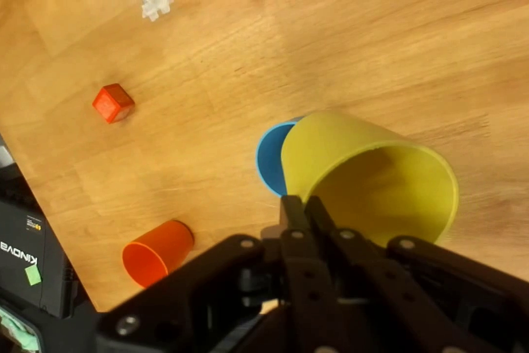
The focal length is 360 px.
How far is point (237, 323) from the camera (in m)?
0.117
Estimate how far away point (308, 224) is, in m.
0.143
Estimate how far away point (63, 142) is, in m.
0.580
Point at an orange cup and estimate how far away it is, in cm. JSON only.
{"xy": [173, 240], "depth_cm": 49.5}
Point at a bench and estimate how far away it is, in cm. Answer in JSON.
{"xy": [223, 64], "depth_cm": 40.9}
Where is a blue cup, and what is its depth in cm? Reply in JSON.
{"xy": [269, 162], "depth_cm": 35.4}
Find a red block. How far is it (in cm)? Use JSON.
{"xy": [113, 103], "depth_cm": 46.4}
